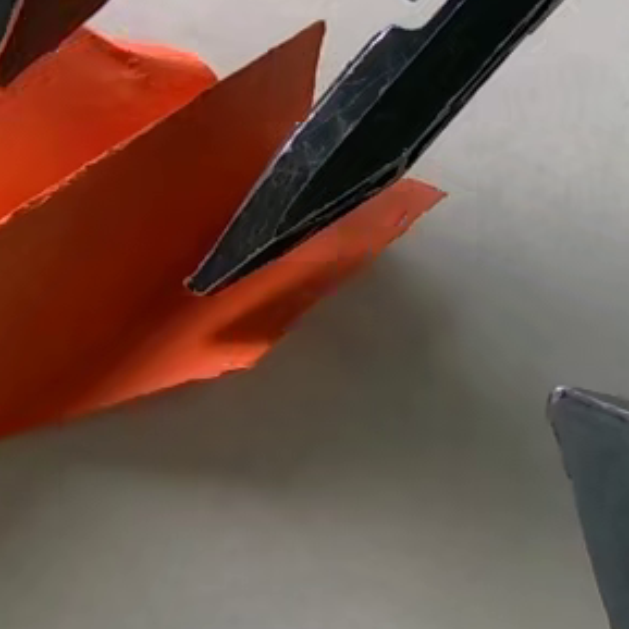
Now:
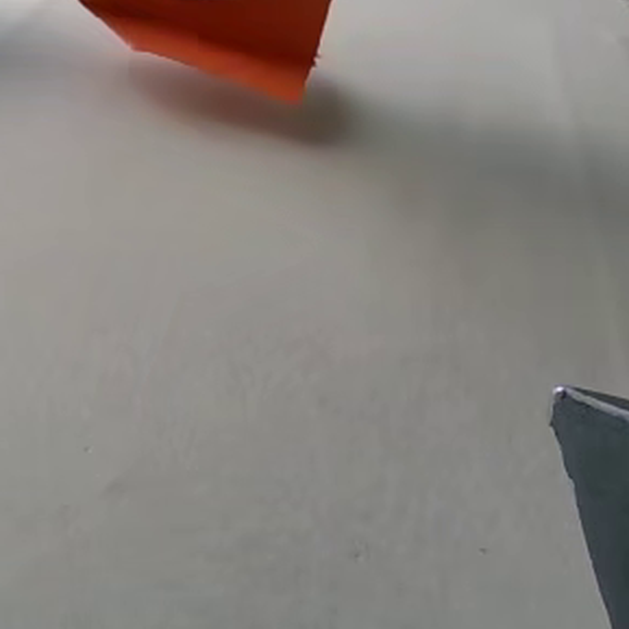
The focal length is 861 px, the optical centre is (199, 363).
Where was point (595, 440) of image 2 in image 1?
on the gripper
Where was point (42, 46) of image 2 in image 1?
out of view
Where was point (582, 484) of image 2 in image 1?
on the gripper
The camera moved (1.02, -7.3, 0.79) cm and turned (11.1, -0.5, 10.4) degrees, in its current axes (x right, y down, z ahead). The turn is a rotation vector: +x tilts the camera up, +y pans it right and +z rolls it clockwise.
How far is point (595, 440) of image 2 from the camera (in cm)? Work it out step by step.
Match in image 1: it moves with the camera, so can't triangulate
Depth ≈ 9.3 cm
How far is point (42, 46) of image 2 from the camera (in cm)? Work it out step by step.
Match in image 1: out of view, so can't triangulate
Depth ≈ 41.6 cm
